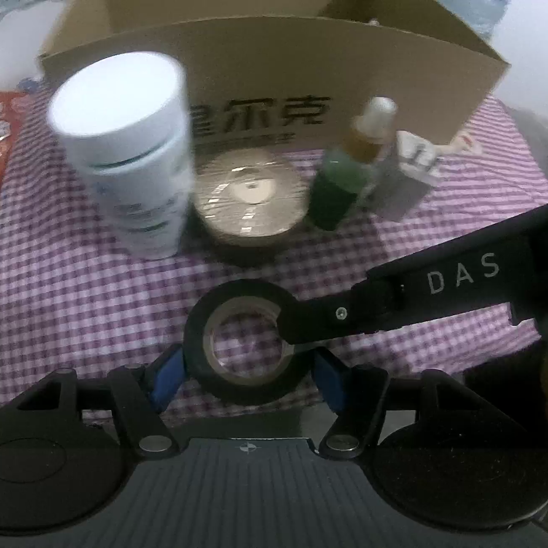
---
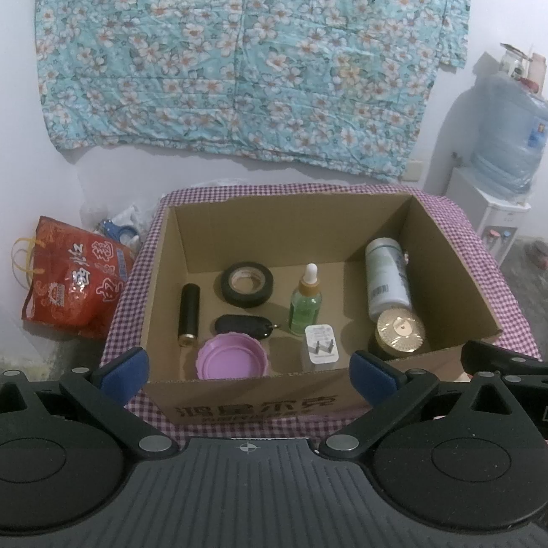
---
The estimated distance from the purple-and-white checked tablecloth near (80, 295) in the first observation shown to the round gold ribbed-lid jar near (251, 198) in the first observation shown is 11.1 cm.
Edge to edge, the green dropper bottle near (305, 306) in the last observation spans 3.0 cm.
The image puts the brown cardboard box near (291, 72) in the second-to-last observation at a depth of 13.8 cm.
